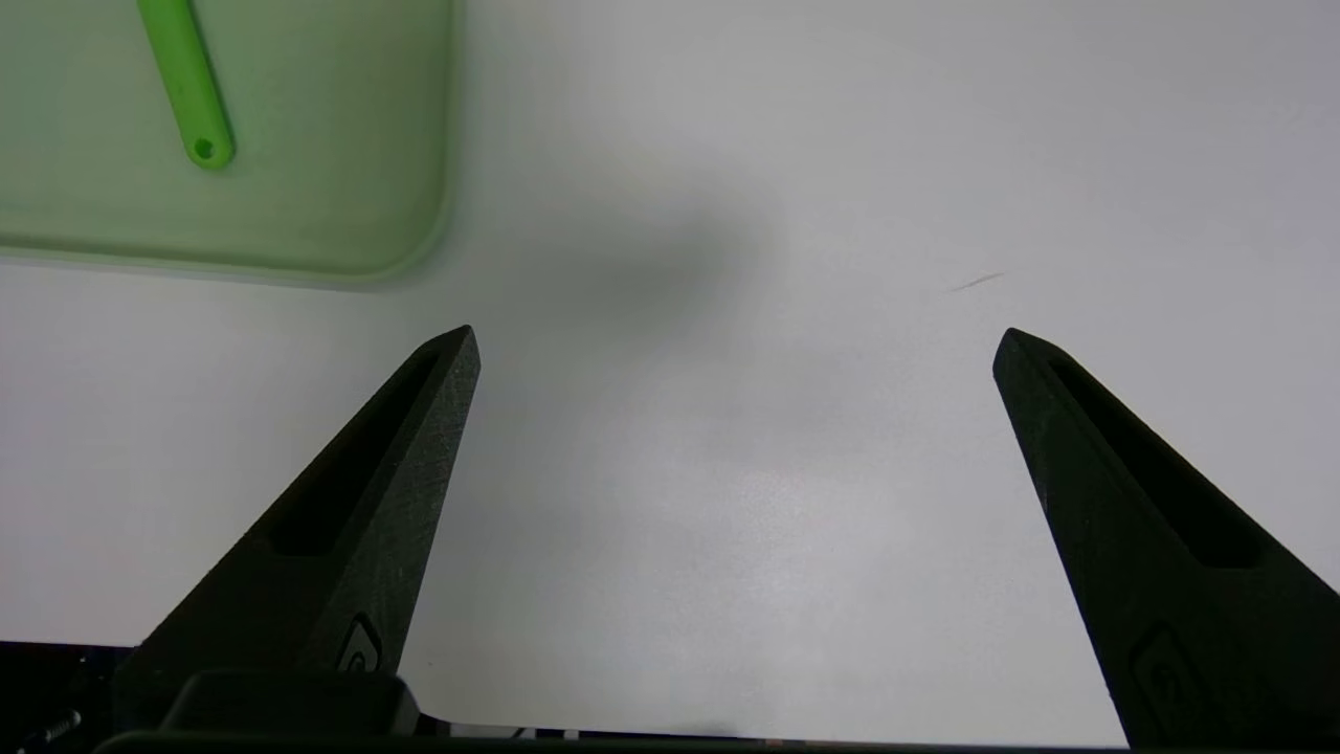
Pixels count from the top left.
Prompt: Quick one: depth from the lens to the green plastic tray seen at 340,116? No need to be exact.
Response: Approx. 9 in

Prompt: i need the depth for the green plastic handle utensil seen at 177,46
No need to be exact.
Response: Approx. 9 in

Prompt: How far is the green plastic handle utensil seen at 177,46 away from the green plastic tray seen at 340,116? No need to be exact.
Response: Approx. 2 in

